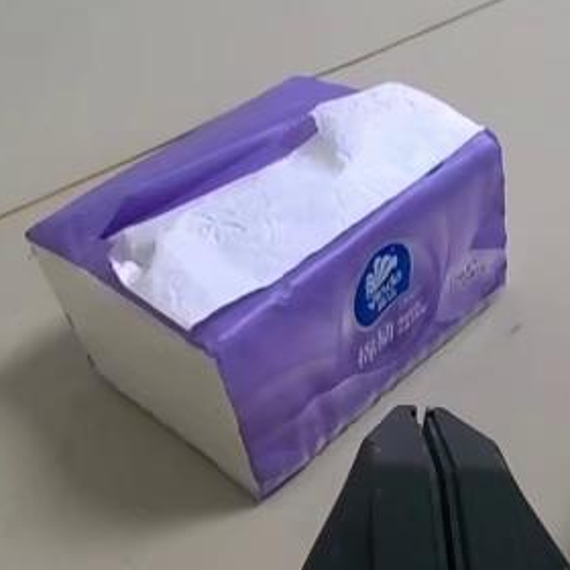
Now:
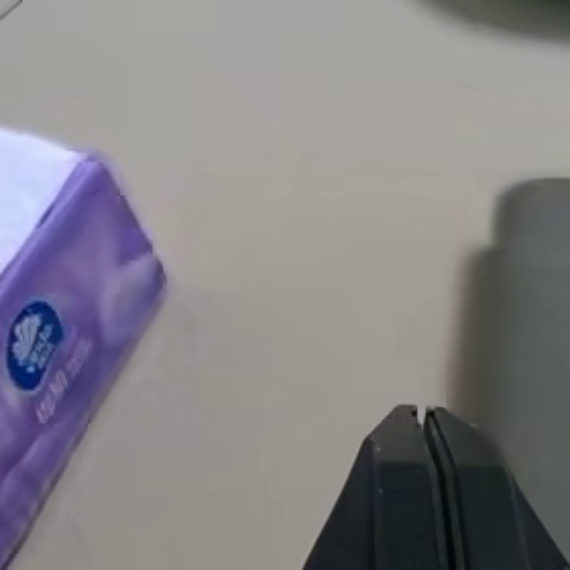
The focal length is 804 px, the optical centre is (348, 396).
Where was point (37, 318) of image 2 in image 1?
[394, 260]
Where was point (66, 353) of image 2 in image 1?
[403, 306]
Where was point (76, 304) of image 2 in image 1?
[428, 264]
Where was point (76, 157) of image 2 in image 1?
[476, 128]
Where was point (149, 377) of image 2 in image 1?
[462, 365]
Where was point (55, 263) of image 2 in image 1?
[428, 215]
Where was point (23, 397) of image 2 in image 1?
[355, 330]
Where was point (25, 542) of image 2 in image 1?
[299, 475]
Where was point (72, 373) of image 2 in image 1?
[399, 329]
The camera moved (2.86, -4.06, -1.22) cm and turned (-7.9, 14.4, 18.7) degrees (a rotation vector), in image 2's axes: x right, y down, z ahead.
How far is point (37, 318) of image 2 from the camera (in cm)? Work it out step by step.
Same point in image 1: (394, 260)
Lens distortion: small
With the camera's turn undone = (394, 260) rotated by (7.9, -14.4, -18.7) degrees = (123, 165)
Parallax in y = 165 - 318 = -153 px
Pixels from centre = 165 - 396 = -231 px
Depth = (focal length * move down - pixels from centre * move ahead) / parallax = (804 * (-4.06) - (-231) * (-1.22)) / (-153) = (-3264.24 - 281.82) / (-153) = -3546.06 / (-153) = 23.2 cm
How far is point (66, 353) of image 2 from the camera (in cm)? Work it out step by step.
Same point in image 1: (403, 306)
Lens distortion: small
With the camera's turn undone = (403, 306) rotated by (7.9, -14.4, -18.7) degrees = (149, 210)
Parallax in y = 210 - 353 = -143 px
Pixels from centre = 210 - 396 = -186 px
Depth = (focal length * move down - pixels from centre * move ahead) / parallax = (804 * (-4.06) - (-186) * (-1.22)) / (-143) = (-3264.24 - 226.92) / (-143) = -3491.16 / (-143) = 24.4 cm
